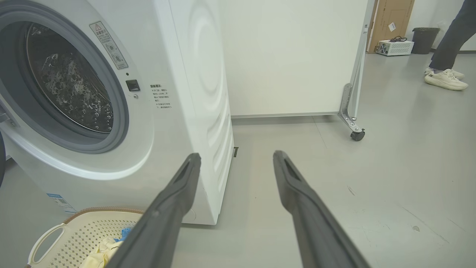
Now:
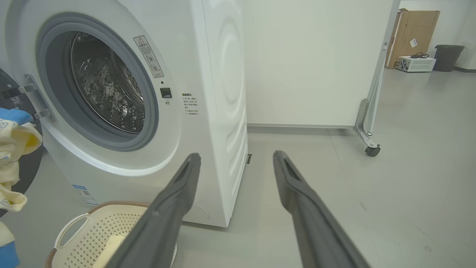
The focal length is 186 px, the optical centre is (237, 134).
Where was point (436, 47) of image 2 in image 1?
[414, 30]
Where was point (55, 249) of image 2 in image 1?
[29, 266]
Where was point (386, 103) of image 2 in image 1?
[368, 88]
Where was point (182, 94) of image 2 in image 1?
[150, 86]
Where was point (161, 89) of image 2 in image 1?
[127, 82]
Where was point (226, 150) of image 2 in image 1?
[208, 144]
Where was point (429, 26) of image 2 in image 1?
[406, 10]
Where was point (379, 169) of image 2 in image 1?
[364, 152]
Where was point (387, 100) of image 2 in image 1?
[369, 84]
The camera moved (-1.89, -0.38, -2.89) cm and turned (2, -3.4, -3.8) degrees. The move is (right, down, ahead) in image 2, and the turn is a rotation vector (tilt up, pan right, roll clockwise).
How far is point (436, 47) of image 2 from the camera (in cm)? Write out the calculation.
Same point in image 1: (414, 30)
Lens distortion: too large to triangulate
Estimated depth ≈ 217.3 cm
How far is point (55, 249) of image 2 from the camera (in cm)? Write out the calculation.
Same point in image 1: (29, 266)
Lens distortion: too large to triangulate
Estimated depth ≈ 44.5 cm
